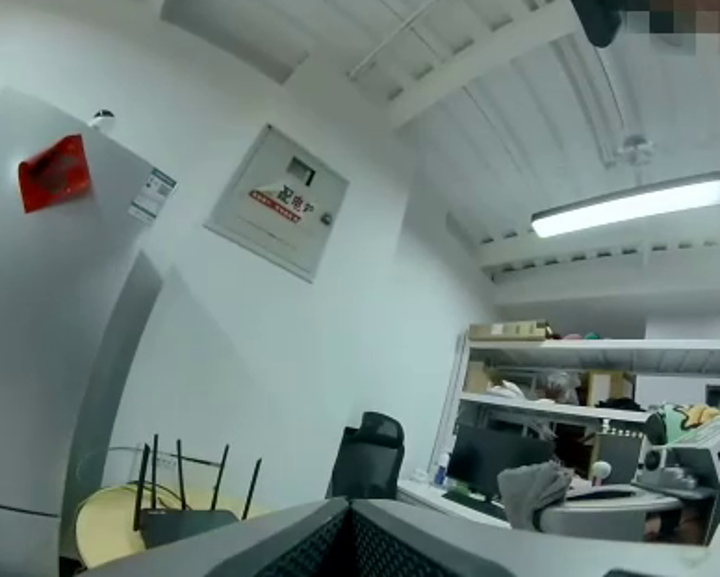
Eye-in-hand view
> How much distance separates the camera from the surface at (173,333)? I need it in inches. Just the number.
33.0
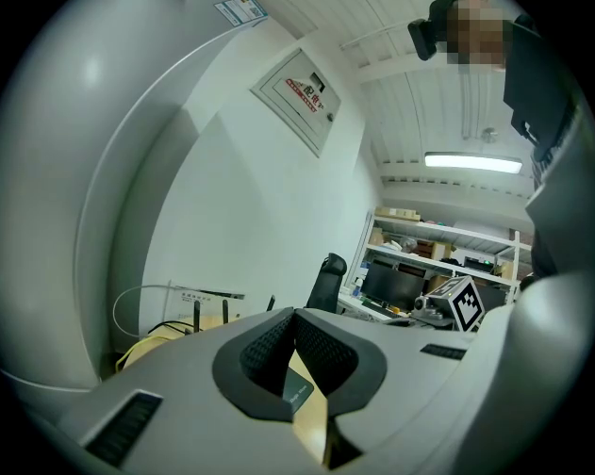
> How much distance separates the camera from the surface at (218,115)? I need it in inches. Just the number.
14.7
